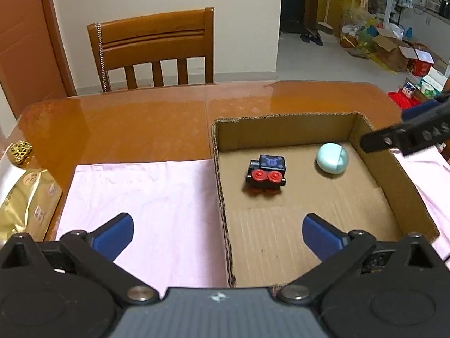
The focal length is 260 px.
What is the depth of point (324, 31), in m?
3.243
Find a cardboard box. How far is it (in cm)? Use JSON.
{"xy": [375, 197], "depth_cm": 33.6}
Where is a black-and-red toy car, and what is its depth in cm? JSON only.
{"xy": [265, 175], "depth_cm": 33.7}
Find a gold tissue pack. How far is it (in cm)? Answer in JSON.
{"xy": [22, 197], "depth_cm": 28.6}
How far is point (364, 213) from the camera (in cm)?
31.9
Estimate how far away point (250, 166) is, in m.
0.352
